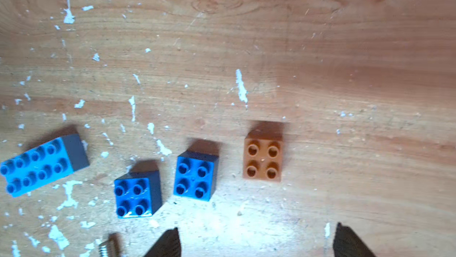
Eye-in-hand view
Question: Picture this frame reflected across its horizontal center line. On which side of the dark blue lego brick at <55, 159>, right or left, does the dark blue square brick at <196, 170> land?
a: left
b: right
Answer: b

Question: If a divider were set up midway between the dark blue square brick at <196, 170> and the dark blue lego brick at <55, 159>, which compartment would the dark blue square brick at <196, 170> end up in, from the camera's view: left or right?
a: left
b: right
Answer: b

